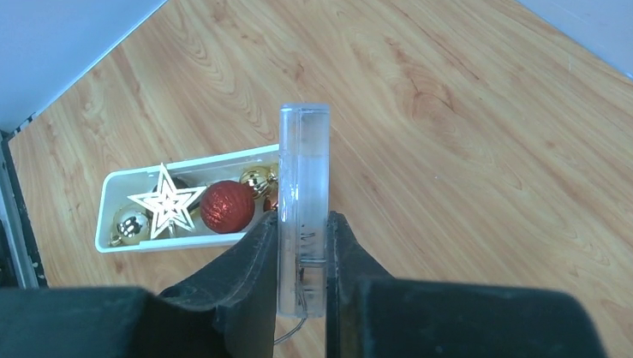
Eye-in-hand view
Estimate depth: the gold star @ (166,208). 16.9 in
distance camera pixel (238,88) 20.0 in
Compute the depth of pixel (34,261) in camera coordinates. 21.3 in
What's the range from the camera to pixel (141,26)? 24.0 in
